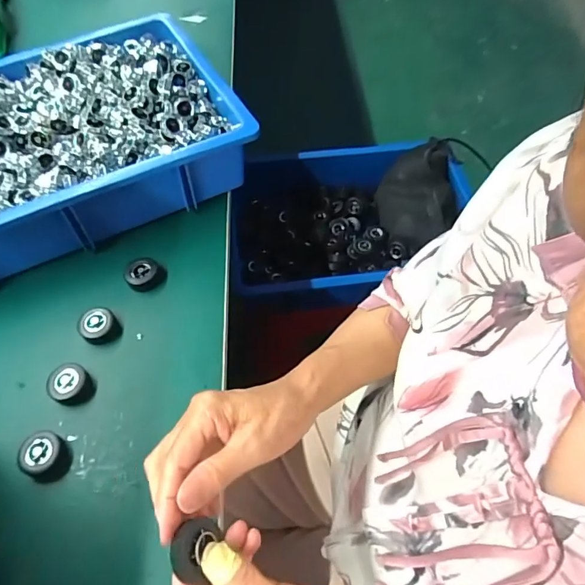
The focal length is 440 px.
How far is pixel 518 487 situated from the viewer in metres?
0.242

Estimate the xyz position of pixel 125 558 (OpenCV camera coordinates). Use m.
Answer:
(-0.135, 0.215, 0.349)

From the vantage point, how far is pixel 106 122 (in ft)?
1.560

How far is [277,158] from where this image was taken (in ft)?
2.780

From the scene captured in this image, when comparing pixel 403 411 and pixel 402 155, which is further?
pixel 402 155

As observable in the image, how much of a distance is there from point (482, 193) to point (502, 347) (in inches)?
4.61

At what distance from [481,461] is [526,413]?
4.6 cm

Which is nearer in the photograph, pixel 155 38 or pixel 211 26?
pixel 155 38

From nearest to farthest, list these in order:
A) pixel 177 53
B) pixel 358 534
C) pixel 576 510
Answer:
pixel 576 510 → pixel 358 534 → pixel 177 53

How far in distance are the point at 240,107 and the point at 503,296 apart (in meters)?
0.348

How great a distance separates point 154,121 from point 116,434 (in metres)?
0.334

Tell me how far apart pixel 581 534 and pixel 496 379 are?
0.088 metres

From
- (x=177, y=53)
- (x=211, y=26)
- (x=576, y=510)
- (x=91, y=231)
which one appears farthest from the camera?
(x=211, y=26)

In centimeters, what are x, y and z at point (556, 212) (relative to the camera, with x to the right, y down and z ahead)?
(15.7, -4.8, 28.0)

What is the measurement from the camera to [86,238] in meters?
0.479

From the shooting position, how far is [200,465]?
29.6cm

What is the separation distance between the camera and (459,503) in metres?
0.292

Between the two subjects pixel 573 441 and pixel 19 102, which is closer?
pixel 573 441

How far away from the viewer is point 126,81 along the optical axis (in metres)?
0.493

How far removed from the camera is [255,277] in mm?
794

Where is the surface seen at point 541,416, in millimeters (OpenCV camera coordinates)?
(130, 65, 245)

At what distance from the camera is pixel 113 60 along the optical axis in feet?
1.648

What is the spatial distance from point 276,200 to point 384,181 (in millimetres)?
212
